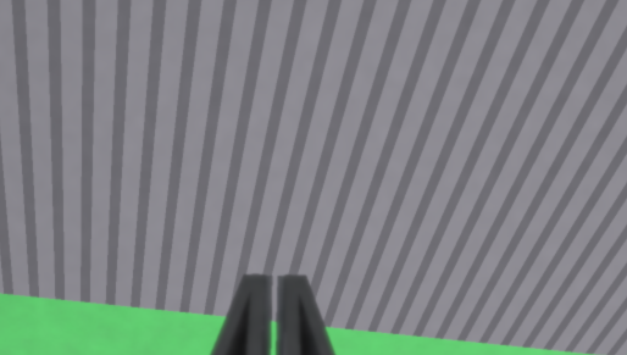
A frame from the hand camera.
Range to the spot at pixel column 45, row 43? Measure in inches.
About 13.4 inches

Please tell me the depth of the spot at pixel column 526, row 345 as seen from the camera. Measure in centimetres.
About 51.5 centimetres

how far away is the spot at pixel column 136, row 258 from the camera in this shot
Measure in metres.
About 0.438 metres

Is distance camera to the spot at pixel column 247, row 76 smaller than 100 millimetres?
No

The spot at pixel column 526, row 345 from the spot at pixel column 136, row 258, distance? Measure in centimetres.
About 28.4 centimetres

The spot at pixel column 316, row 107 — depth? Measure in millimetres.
About 373 millimetres

